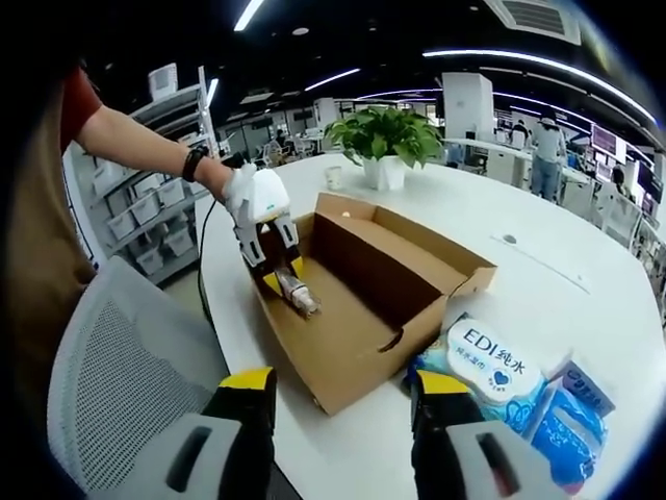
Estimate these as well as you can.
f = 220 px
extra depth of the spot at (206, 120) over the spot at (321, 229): 1050 mm
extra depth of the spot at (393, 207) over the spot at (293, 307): 267 mm
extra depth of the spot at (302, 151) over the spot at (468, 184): 3861 mm
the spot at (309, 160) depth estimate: 1520 mm
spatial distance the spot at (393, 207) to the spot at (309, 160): 1202 mm
